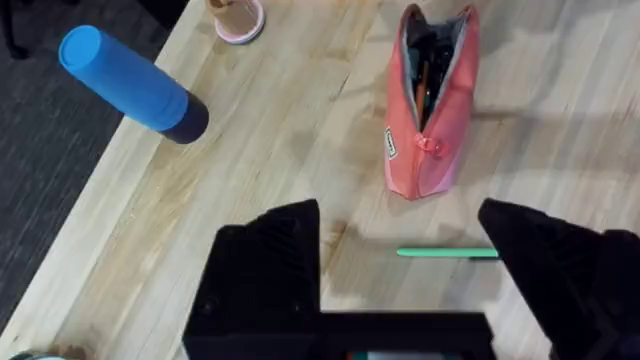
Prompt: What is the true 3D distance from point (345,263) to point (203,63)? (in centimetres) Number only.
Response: 38.4

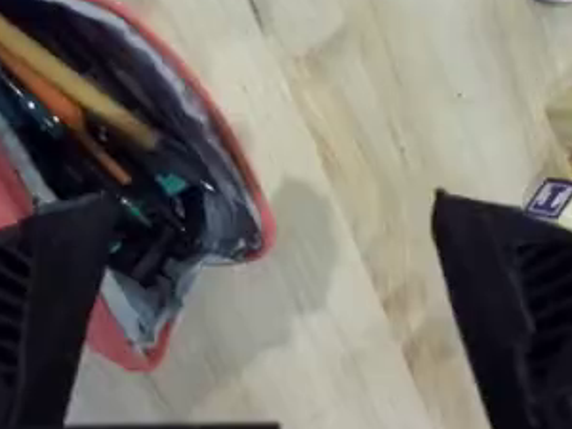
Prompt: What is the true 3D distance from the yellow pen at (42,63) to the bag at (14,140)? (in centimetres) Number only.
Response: 4.4

